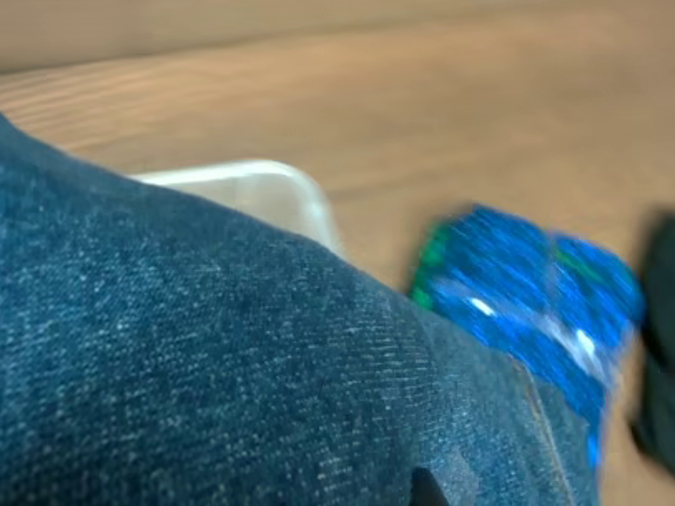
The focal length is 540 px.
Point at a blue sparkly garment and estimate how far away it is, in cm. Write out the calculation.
Position in the image: (526, 285)
Opposite edges: (452, 220), (618, 372)
Span in the image = √((618 − 452)² + (372 − 220)²) = 225 px
True span ≈ 16.0 cm
Depth = focal length × true span / span in the image = 540 × 16.0 / 225 = 38.4 cm
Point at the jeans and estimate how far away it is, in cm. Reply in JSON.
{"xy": [142, 450], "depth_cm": 7.6}
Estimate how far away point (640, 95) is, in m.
0.584
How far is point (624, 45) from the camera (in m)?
0.612
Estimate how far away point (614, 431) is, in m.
0.412
